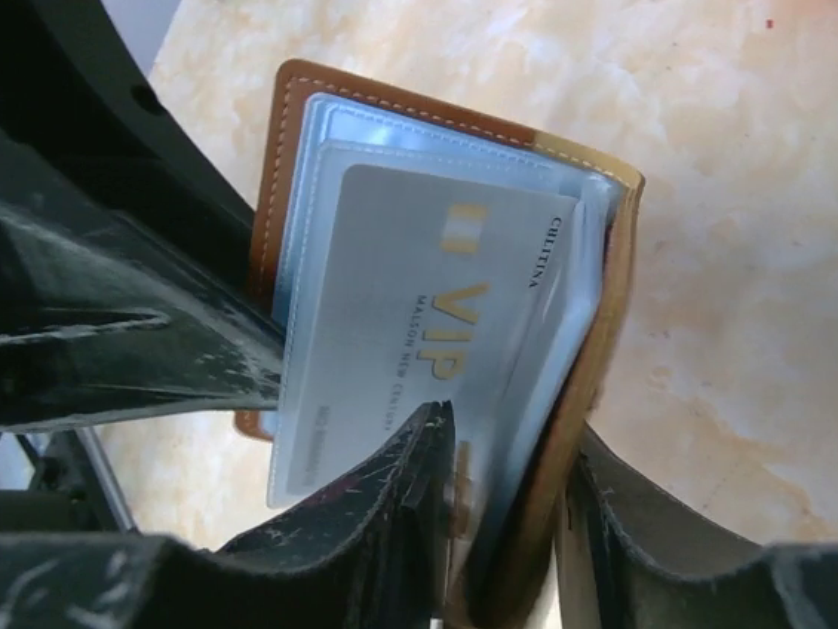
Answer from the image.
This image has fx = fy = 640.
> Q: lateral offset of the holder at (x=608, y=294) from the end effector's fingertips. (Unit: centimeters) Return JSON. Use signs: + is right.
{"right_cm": 2.1}
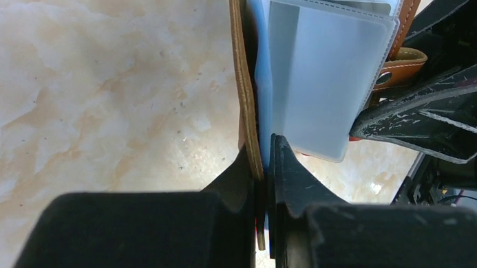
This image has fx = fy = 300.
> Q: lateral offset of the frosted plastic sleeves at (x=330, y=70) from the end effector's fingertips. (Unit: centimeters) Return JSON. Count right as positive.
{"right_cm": 2.7}
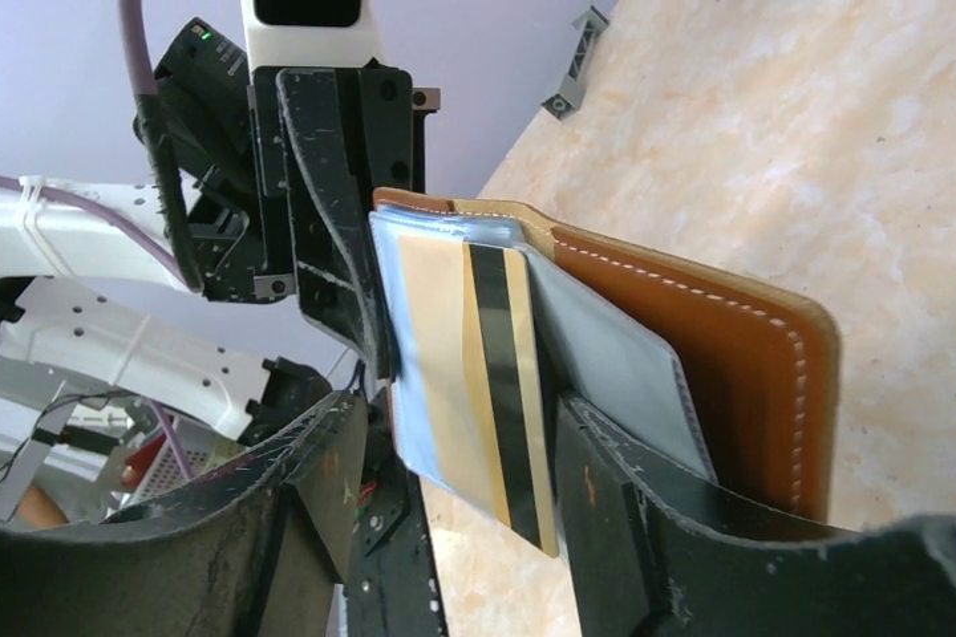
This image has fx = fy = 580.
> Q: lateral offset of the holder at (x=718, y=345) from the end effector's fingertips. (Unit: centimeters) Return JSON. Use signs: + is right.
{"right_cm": 4.8}
